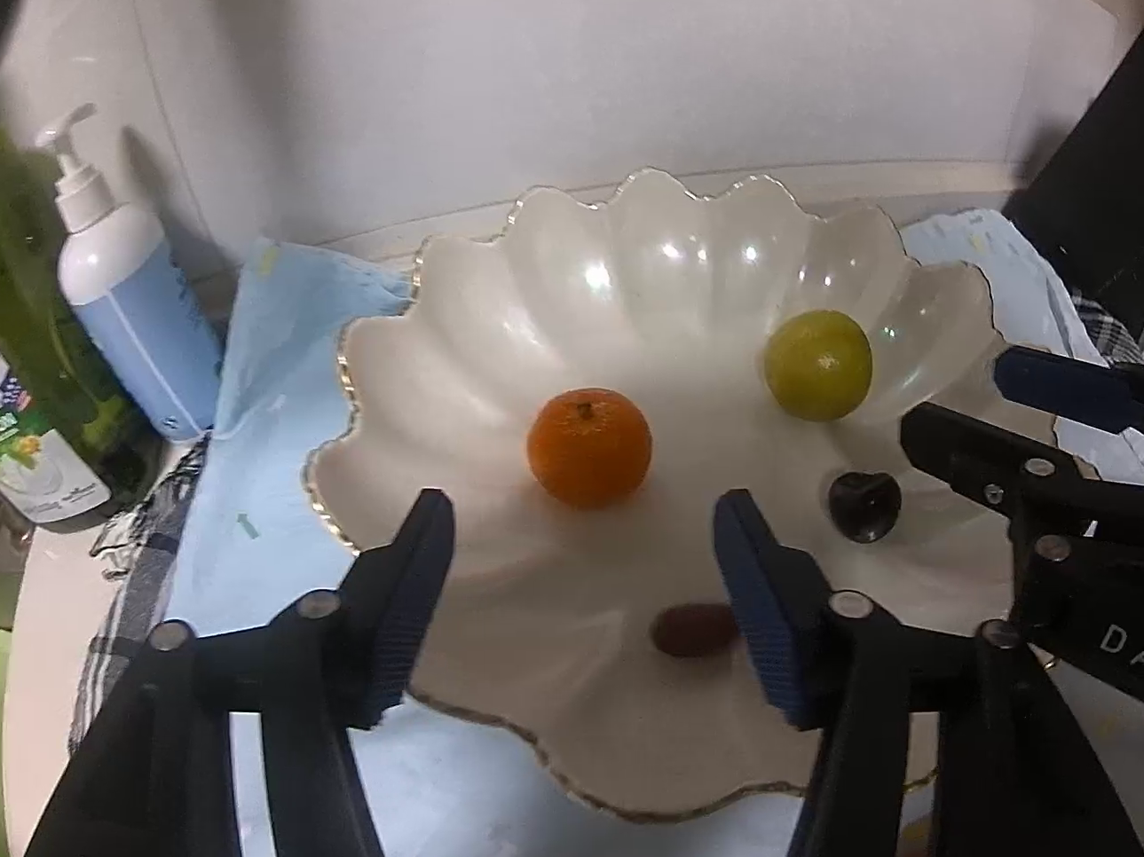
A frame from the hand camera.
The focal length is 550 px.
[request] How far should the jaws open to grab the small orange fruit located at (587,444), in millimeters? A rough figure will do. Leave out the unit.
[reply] 46
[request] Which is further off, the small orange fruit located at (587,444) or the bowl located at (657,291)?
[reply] bowl
